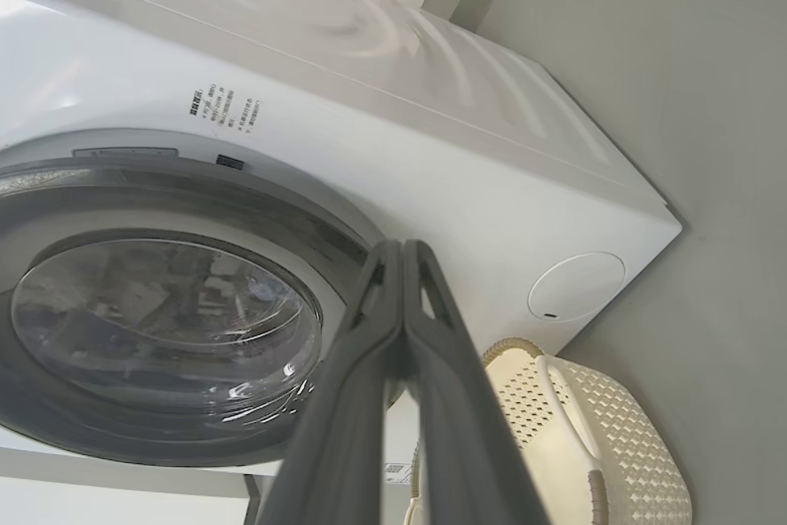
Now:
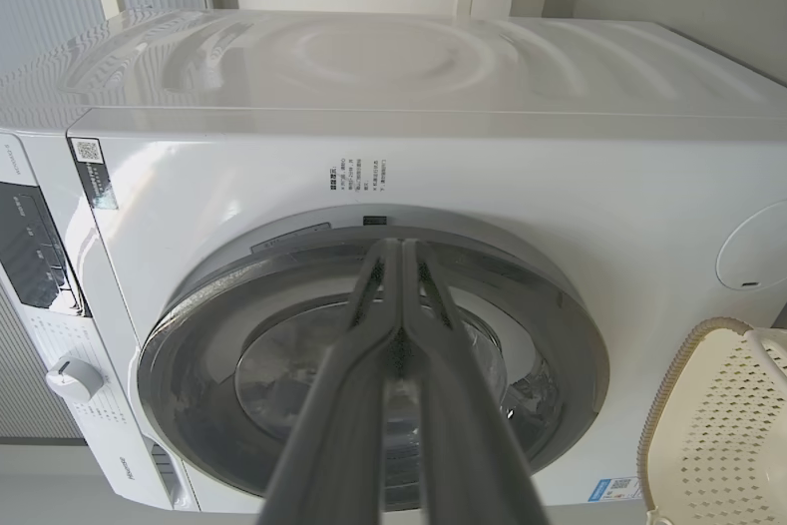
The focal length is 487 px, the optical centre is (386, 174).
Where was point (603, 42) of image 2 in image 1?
[497, 64]
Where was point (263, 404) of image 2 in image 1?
[47, 334]
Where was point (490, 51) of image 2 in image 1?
[397, 33]
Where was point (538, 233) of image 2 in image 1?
[389, 221]
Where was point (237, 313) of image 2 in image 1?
[35, 222]
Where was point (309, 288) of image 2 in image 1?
[132, 216]
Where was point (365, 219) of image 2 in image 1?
[220, 157]
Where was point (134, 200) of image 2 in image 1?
out of view
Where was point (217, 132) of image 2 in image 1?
[72, 4]
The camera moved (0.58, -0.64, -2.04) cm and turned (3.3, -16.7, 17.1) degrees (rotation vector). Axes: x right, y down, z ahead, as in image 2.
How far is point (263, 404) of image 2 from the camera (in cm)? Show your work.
Match in image 1: (47, 334)
Lens distortion: too large to triangulate
Estimated depth ≈ 51.2 cm
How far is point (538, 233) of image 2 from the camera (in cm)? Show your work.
Match in image 1: (389, 221)
Lens distortion: small
With the camera's turn undone = (389, 221) rotated by (-3.3, 16.7, -17.1) degrees = (553, 227)
Disparity in x = 553 − 538 = 15 px
Pixels from centre = 553 − 386 = 167 px
Depth = (focal length × move right − pixels from centre × move ahead) ÷ disparity = (487 × 0.58 − 167 × (-2.04)) ÷ 15 = (282.46 − (-340.68)) ÷ 15 = 623.14 ÷ 15 = 41.5 cm
